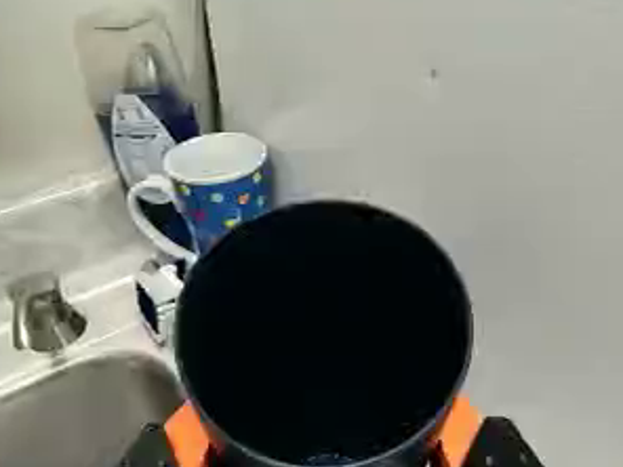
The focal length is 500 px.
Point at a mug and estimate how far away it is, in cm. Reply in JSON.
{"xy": [219, 186], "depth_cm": 40.6}
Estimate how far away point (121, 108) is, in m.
0.435
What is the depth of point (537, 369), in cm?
26.9
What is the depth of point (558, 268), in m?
0.232
